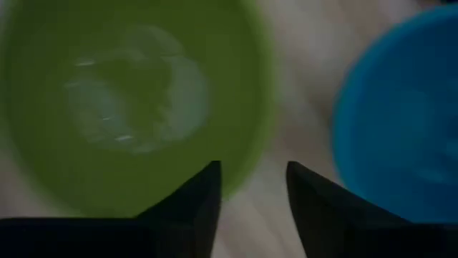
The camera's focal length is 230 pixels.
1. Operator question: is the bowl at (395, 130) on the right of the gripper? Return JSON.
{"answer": true}
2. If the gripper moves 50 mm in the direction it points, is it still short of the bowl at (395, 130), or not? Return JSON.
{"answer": true}
